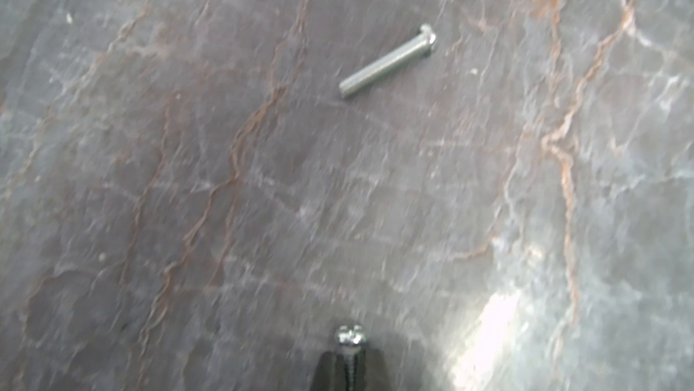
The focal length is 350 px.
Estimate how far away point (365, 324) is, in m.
0.101
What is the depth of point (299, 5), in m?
0.118
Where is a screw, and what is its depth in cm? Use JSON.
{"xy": [420, 45], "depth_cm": 11.3}
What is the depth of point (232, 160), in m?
0.110
